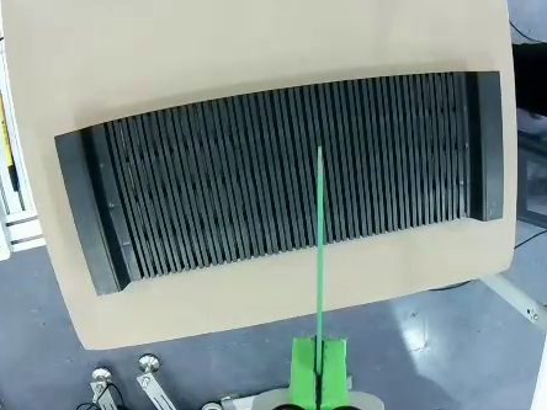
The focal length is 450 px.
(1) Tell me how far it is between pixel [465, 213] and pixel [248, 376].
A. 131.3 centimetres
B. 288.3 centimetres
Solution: A. 131.3 centimetres
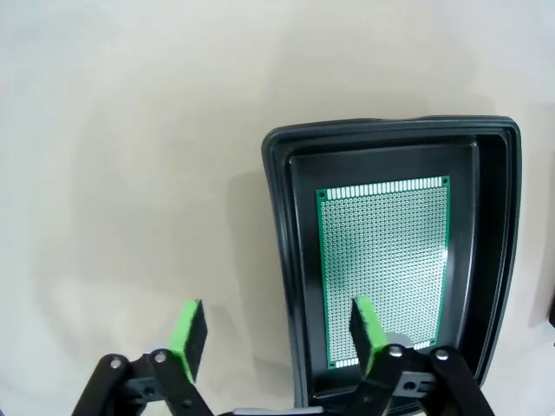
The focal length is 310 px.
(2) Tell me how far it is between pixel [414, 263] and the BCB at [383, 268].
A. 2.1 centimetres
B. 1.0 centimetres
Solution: A. 2.1 centimetres
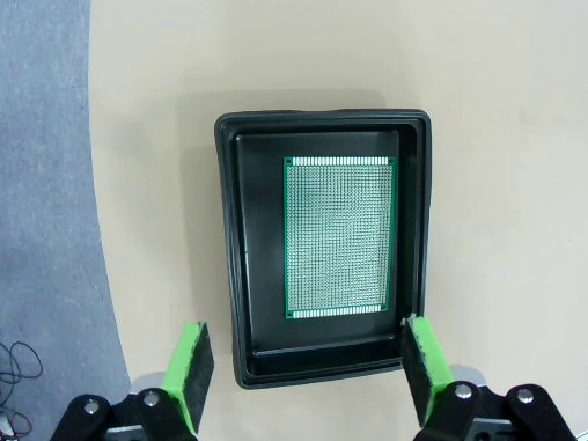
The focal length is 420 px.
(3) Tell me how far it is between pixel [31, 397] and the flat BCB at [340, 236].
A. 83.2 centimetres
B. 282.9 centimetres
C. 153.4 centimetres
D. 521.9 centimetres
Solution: C. 153.4 centimetres
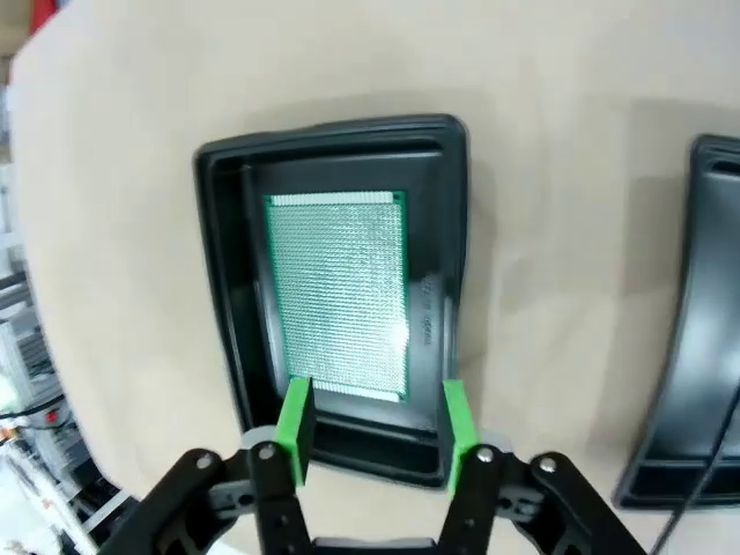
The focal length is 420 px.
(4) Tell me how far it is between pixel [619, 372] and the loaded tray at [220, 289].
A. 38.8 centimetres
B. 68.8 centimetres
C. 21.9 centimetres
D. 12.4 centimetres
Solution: C. 21.9 centimetres
